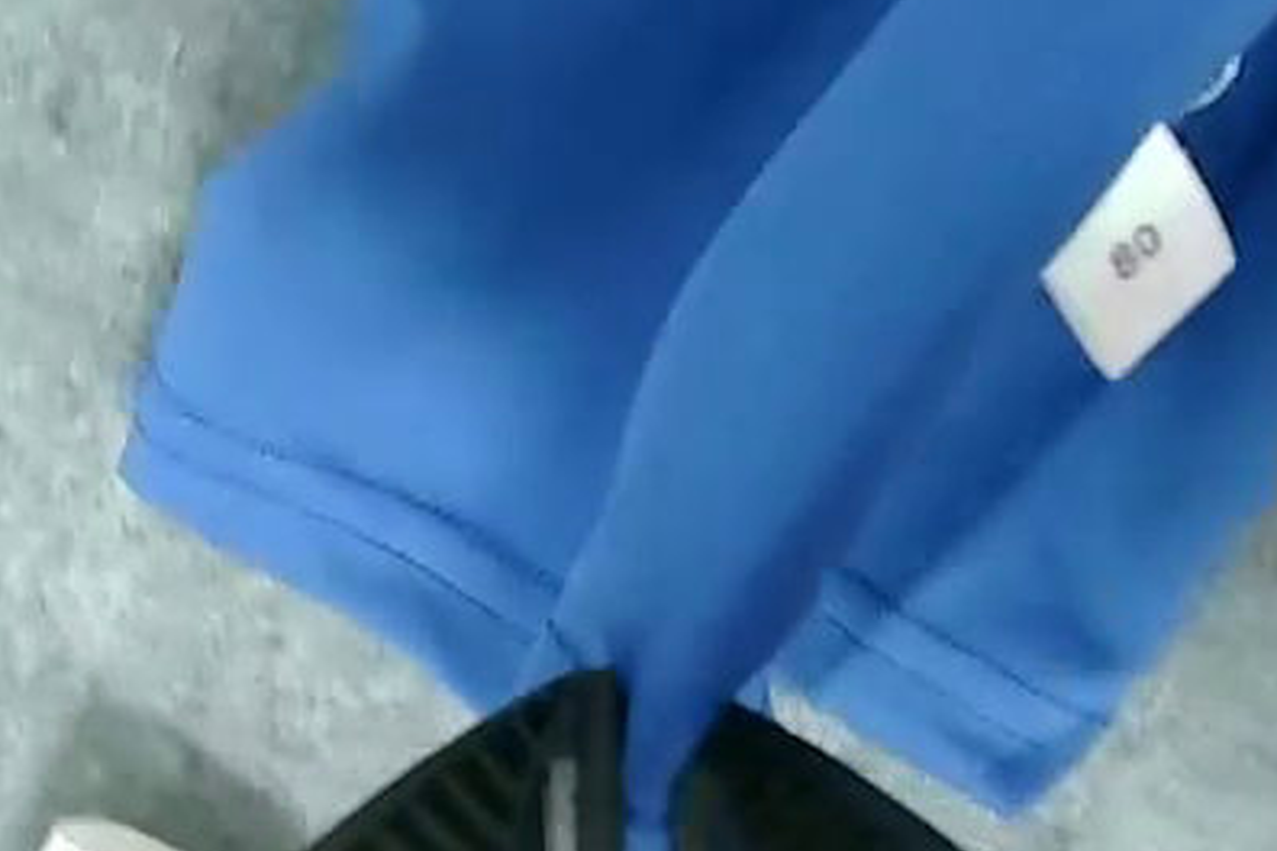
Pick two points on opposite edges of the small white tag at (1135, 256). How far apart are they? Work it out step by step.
True size ~ 2.3 cm
Edges: (1069, 323), (1203, 189)
Apparent size = sqrt((1203 - 1069)**2 + (323 - 189)**2) = 190 px
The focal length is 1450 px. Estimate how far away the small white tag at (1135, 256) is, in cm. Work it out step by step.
Depth = focal length * true size / apparent size = 1450 * 2.3 / 190 = 17.6 cm
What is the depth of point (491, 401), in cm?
19.7
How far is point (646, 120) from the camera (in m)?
0.185
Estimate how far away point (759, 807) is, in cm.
11.4
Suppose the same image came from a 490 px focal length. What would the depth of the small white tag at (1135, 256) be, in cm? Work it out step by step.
Depth = focal length * true size / apparent size = 490 * 2.3 / 190 = 5.9 cm
